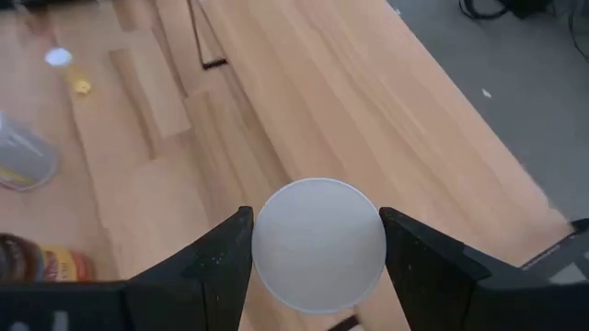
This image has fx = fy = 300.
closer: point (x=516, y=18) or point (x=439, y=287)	Point (x=439, y=287).
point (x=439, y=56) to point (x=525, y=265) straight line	1724 mm.
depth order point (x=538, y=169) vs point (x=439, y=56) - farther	Point (x=439, y=56).
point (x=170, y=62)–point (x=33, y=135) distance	199 mm.
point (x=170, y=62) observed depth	449 mm.
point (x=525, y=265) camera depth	230 mm.
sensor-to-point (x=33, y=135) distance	335 mm.
